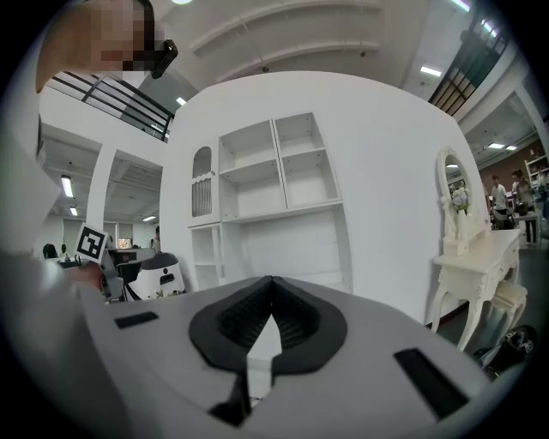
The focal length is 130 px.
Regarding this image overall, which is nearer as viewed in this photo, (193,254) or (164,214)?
(193,254)

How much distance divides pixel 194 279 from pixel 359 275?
1519 millimetres

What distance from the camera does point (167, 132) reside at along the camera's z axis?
68.54 inches

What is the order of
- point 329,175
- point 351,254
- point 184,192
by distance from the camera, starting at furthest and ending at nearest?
point 184,192 → point 329,175 → point 351,254

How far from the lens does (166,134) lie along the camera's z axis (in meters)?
1.74

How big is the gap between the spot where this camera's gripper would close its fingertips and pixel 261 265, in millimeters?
929

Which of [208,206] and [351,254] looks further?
[208,206]

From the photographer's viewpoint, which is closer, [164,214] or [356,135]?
[356,135]

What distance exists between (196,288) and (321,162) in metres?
1.66

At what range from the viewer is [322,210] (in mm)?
819

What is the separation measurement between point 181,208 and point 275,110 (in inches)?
56.76

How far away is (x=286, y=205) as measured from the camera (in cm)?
68.9

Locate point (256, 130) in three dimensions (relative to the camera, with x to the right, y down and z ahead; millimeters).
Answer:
(-128, -618, 851)

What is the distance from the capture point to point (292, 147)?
38.23 inches

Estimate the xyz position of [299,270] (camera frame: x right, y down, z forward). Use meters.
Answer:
(0.190, 0.404, 0.885)

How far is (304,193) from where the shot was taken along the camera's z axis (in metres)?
0.93

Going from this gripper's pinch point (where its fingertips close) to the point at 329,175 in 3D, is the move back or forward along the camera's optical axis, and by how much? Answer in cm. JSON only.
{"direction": "forward", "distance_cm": 60.0}

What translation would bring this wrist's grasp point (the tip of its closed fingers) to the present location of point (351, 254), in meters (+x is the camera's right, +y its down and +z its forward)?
(0.406, 0.150, 0.487)

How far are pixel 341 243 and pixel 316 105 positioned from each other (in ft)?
3.90

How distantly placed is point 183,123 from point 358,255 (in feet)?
9.12

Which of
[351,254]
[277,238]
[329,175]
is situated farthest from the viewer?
[277,238]

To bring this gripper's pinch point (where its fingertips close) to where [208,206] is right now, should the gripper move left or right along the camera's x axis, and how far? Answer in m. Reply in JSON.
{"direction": "left", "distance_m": 0.411}

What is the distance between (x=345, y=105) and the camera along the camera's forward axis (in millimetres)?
868

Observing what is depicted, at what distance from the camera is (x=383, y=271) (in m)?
0.70

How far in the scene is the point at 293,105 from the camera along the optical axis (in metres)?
1.00

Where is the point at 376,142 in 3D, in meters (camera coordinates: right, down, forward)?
(0.803, -0.565, 0.780)

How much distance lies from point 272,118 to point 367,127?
78.3 centimetres
